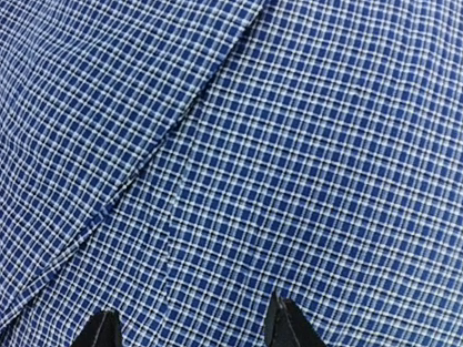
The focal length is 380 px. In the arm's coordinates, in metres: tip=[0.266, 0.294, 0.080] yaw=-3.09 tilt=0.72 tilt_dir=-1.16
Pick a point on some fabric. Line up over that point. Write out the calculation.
Fabric: pixel (217, 90)
Going straight down, the gripper lands at: (228, 284)
Gap right in the image ≈ -0.003 m
Gap up in the image ≈ 0.087 m
Image right, in the arm's axes = (cos(yaw), sin(yaw)) = (cos(-3.09), sin(-3.09)) = (-0.999, -0.052)
Image up, in the arm's axes = (-sin(yaw), cos(yaw)) = (0.052, -0.999)
Move = gap right · image right + gap up · image up = -0.003 · (-0.999, -0.052) + 0.087 · (0.052, -0.999) = (0.008, -0.087) m
New position = tip + move = (0.266, 0.294) + (0.008, -0.087) = (0.274, 0.207) m
Length of the move = √(0.008² + (-0.087)²) = 0.087 m
Lined up before the move (within 0.02 m)? 0.087 ≥ 0.02, so no
